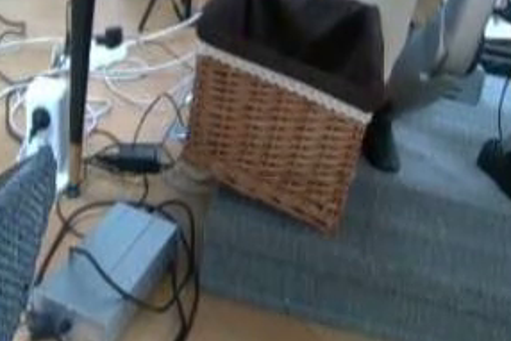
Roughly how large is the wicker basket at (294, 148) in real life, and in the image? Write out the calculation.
Real size ≈ 28.8 cm
Opposite edges: (193, 102), (352, 175)
Apparent size = √((352 − 193)² + (175 − 102)²) = 175 px
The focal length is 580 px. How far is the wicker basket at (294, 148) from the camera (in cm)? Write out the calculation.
Distance from the camera = focal length × real size ÷ apparent size = 580 × 28.8 ÷ 175 = 95.5 cm
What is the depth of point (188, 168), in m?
1.34
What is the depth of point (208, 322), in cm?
98.0
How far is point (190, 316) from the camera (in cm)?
98.0
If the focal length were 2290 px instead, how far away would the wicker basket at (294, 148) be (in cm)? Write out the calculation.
Distance from the camera = focal length × real size ÷ apparent size = 2290 × 28.8 ÷ 175 = 376.9 cm
